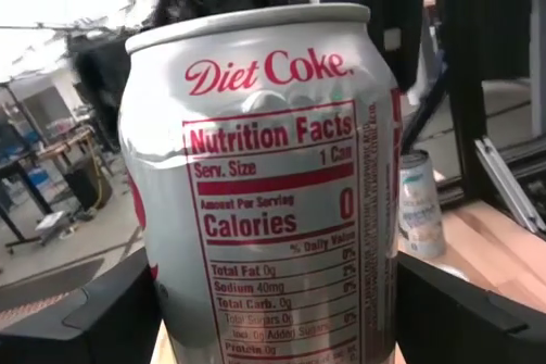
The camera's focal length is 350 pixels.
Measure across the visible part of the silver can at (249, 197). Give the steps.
Physical size ≈ 5.7 cm
Opposite edges: (135, 197), (395, 197)
Size in pixels = 395 - 135 = 260 px
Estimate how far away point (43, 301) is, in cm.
270.5
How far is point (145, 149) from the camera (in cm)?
7.0
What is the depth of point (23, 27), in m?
4.135
